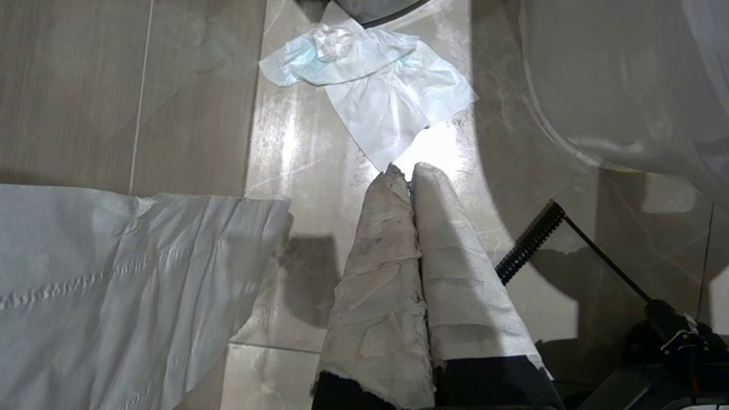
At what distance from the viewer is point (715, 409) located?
0.351 m

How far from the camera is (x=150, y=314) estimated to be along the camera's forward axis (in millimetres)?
162

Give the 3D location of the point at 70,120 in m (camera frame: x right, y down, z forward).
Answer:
(-0.173, -0.049, 0.269)

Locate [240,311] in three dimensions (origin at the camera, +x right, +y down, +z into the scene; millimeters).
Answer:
(-77, 66, 286)

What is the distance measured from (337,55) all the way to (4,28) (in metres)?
0.412

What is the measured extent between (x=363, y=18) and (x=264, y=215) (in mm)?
369

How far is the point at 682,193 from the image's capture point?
2.007 ft

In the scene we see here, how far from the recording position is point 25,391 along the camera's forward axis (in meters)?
0.104

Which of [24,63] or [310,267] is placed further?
[310,267]

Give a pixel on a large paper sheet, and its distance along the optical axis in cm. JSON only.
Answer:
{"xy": [72, 293], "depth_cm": 11.4}

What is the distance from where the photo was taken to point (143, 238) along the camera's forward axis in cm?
14.3

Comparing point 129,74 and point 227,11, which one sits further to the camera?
point 227,11

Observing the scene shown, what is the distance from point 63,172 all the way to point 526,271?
0.531 m

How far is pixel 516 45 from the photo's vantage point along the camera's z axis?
61.2 cm

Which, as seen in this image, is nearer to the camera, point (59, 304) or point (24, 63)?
point (59, 304)

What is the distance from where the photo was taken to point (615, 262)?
61.1cm

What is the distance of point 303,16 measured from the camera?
0.604 metres

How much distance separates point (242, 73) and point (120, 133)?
0.826 ft
